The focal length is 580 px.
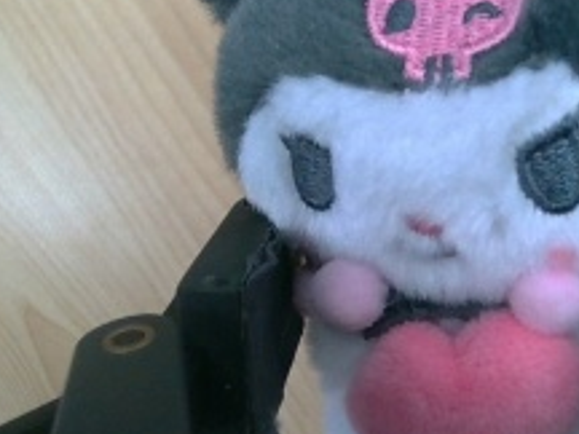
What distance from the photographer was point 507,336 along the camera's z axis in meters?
0.071

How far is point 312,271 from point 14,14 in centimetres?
23.9

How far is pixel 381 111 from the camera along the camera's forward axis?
6.8 centimetres

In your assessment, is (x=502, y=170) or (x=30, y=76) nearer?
(x=502, y=170)

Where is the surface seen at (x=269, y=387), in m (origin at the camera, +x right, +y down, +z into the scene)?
(-0.002, 0.023, 0.082)

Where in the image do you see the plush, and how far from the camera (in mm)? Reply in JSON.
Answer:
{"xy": [451, 143], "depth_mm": 66}

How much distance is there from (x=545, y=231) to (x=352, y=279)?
0.026 meters

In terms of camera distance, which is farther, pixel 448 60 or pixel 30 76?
pixel 30 76

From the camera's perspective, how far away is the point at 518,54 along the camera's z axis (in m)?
0.062

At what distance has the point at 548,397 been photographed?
0.221ft

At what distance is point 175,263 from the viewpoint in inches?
10.07

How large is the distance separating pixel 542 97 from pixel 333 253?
0.111 ft

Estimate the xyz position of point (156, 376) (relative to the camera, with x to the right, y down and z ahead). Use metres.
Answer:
(-0.014, 0.017, 0.066)

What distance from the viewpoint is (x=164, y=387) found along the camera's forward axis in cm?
6.4

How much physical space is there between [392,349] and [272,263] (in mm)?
20

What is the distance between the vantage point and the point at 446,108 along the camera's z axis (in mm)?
65

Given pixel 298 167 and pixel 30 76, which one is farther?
pixel 30 76

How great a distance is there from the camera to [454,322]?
76 millimetres
